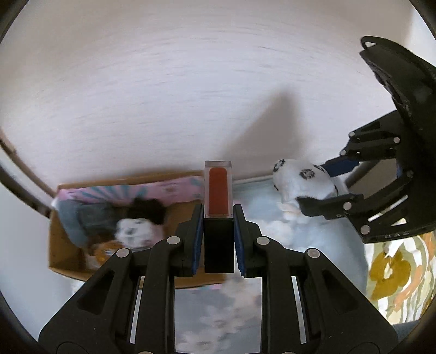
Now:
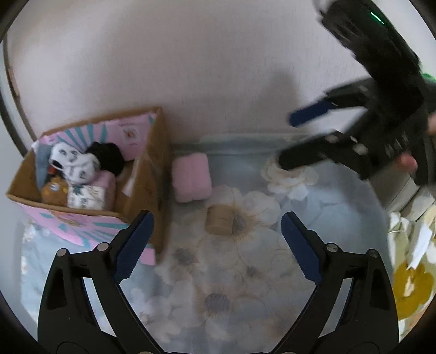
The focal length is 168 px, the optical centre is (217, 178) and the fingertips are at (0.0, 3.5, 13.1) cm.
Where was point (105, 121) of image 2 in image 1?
[144, 184]
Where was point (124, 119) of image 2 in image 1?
[165, 181]
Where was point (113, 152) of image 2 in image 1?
[156, 205]
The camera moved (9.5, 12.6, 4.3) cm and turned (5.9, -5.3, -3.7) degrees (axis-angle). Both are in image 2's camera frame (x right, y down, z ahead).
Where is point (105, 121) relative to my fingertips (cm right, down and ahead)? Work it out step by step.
Same point in image 1: (144, 184)
Lens distortion: too large to triangulate
Depth ~ 23.6 cm
Right of the camera ~ -19.8 cm
Down from the camera ~ -9.9 cm
From the fingertips = (right, down, depth) - fingertips = (-19.8, -9.9, 23.6) - (0.0, 3.5, 13.1) = (-19.8, -13.4, 10.5) cm
If I closed now, would that point be between the fingertips? no
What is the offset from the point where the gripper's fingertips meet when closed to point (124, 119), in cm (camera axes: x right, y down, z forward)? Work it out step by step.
Same point in image 1: (165, 181)
Lens distortion: too large to triangulate
Depth ~ 24.5 cm
Right of the camera ~ -16.0 cm
Down from the camera ~ -10.1 cm
From the fingertips = (right, down, depth) - fingertips = (-16.0, -10.1, 24.5) - (0.0, 3.5, 13.1) = (-16.0, -13.6, 11.4) cm
If I closed now, would that point be between the fingertips? no
